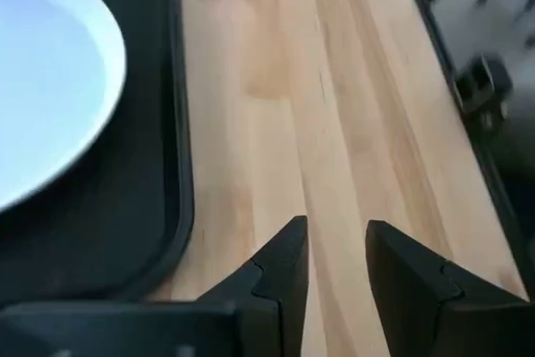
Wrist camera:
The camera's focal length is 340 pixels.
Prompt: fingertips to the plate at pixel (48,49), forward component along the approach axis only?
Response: roughly 19.7 cm

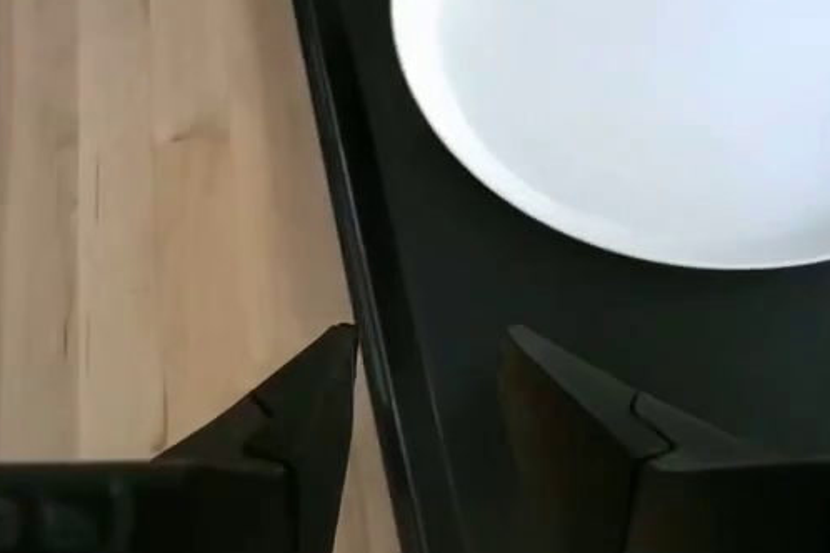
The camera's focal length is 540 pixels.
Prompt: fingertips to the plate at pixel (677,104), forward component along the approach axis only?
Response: roughly 15.0 cm

